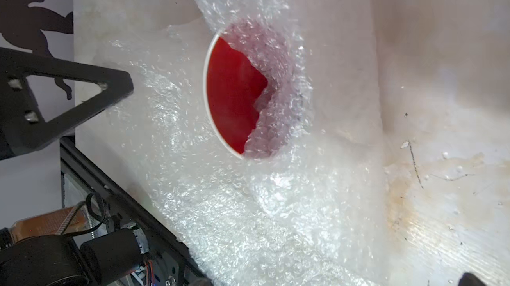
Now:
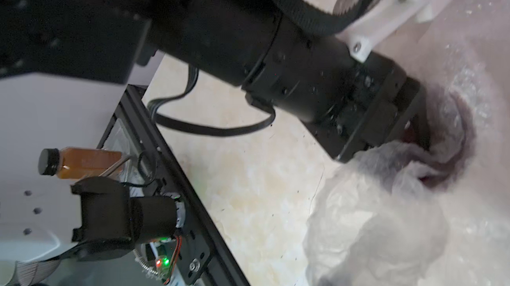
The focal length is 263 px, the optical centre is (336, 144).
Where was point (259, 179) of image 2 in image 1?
[193, 176]
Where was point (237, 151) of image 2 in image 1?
[166, 158]
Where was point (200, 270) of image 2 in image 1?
[179, 284]
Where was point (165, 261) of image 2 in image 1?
out of view
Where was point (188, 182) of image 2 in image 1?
[141, 207]
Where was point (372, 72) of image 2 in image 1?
moved
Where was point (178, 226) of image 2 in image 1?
[144, 251]
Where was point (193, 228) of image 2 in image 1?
[158, 248]
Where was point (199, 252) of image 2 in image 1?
[170, 268]
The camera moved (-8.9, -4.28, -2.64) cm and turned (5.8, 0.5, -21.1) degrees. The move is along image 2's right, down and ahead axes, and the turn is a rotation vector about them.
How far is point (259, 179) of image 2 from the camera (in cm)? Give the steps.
In image 1: (193, 176)
Lens distortion: small
Without the rotation = (193, 176) rotated by (-5.8, -0.5, 21.1) degrees = (182, 148)
Parallax in x = 182 - 259 = -77 px
Pixels from centre = 182 - 336 = -154 px
Depth = (focal length × move right - pixels from centre × move ahead) / parallax = (263 × (-8.9) - (-154) × (-2.64)) / (-77) = (-2340.7 - 406.56) / (-77) = -2747.26 / (-77) = 35.7 cm
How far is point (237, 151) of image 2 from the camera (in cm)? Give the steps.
In image 1: (166, 158)
Lens distortion: small
Without the rotation = (166, 158) rotated by (-5.8, -0.5, 21.1) degrees = (165, 121)
Parallax in x = 165 - 237 = -72 px
Pixels from centre = 165 - 336 = -171 px
Depth = (focal length × move right - pixels from centre × move ahead) / parallax = (263 × (-8.9) - (-171) × (-2.64)) / (-72) = (-2340.7 - 451.44) / (-72) = -2792.14 / (-72) = 38.8 cm
